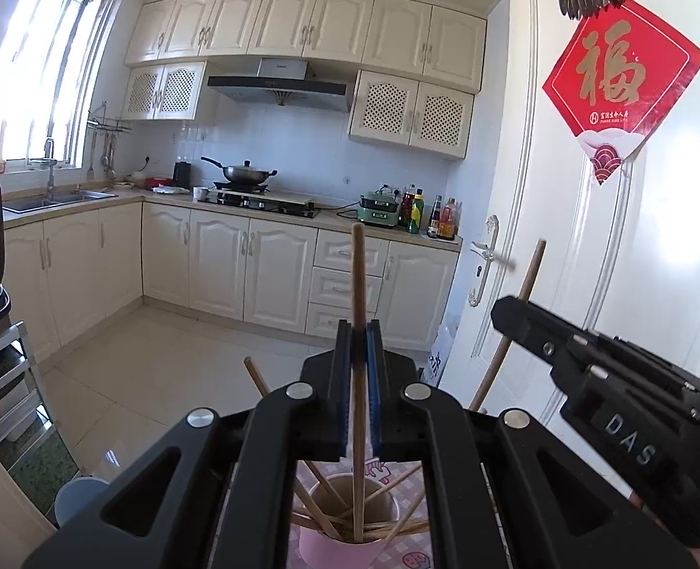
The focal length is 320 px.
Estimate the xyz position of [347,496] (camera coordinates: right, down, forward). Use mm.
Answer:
(-3, 196, 246)

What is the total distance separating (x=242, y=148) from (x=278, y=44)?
81.9cm

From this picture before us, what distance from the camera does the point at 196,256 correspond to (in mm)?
1812

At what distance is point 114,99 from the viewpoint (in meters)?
1.60

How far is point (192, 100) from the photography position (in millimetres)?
1722

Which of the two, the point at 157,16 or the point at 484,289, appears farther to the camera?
the point at 157,16

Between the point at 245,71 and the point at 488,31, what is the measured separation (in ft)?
5.46

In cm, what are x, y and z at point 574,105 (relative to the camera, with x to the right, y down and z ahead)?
(44.6, -34.1, 43.9)

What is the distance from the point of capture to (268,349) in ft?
5.99

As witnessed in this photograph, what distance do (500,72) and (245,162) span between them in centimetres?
171.1

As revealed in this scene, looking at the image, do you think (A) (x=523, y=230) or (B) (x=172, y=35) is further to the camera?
(B) (x=172, y=35)

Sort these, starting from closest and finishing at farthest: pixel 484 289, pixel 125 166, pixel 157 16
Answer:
pixel 484 289 < pixel 157 16 < pixel 125 166

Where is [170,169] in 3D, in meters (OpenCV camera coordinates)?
(-1.447, -0.878, 2.141)

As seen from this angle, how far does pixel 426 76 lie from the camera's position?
155.9cm

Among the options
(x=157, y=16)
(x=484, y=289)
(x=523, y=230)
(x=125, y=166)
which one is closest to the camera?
(x=523, y=230)

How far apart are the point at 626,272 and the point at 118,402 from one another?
1733mm

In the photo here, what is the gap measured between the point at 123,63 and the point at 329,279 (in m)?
2.29

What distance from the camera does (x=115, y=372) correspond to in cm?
124.3

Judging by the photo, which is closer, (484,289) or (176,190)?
(484,289)

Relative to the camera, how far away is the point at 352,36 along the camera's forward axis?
1.48 metres

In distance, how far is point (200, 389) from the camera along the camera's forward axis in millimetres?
1354

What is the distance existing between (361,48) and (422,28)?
420mm

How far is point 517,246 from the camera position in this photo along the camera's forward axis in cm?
66.6
